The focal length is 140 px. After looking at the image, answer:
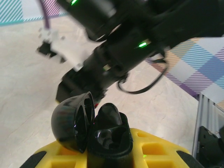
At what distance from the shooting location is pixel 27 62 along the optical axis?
38.9 cm

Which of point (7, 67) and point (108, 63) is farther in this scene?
point (7, 67)

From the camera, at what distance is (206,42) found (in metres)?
0.548

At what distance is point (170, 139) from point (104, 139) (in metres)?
0.409

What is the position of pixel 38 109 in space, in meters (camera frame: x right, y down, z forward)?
(-0.167, 0.059, 0.318)

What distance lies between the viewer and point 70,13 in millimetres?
142

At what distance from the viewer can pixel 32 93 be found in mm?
338

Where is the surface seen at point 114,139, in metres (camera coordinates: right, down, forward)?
(0.002, 0.027, 0.066)

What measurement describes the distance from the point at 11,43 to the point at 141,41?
1.411ft

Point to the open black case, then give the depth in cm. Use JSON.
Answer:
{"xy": [71, 121], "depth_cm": 5.5}

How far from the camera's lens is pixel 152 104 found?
0.474 metres

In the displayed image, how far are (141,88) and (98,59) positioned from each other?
0.351 meters

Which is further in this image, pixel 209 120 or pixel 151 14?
pixel 209 120

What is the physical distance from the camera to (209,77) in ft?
1.967

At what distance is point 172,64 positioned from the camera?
65.9 cm

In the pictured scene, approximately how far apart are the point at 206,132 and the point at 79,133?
558mm

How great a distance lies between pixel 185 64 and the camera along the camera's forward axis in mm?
629

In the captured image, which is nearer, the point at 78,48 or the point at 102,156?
the point at 102,156
